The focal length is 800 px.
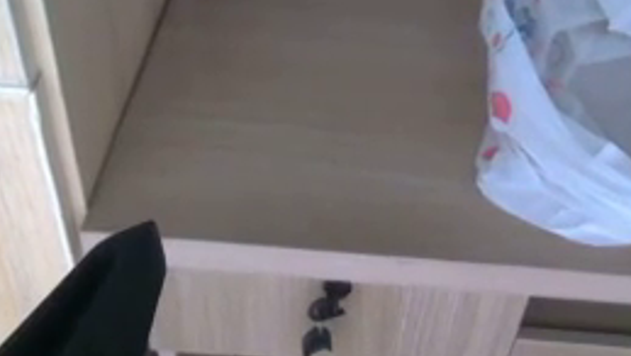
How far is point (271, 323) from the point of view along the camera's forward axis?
22.58 inches

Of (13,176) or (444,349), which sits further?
(444,349)

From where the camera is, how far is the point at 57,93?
0.473m

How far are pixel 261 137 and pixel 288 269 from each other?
11.6 centimetres

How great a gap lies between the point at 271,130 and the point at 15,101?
0.635ft

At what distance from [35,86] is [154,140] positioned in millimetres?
137

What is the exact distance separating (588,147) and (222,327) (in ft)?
0.930

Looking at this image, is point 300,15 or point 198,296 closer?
point 198,296

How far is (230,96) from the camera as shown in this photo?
62.6 centimetres

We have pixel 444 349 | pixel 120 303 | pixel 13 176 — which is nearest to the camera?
pixel 120 303

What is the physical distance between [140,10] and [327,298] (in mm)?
263

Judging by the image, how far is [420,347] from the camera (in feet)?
1.927

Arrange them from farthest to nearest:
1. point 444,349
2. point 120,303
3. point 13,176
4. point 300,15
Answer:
point 300,15
point 444,349
point 13,176
point 120,303

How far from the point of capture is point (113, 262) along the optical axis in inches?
4.54

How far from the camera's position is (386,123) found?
24.20 inches

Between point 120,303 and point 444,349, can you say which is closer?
point 120,303

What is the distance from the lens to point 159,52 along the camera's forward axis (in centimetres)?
66.2

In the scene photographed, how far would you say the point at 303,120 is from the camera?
612 mm

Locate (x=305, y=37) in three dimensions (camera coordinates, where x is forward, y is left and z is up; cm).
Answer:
(69.0, 0.7, 11.3)

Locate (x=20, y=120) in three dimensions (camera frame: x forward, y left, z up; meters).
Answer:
(0.464, 0.161, 0.029)

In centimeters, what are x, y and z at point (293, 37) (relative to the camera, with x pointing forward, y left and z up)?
(68.8, 1.7, 11.3)

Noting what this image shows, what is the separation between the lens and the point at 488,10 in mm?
569

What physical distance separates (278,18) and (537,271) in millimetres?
326
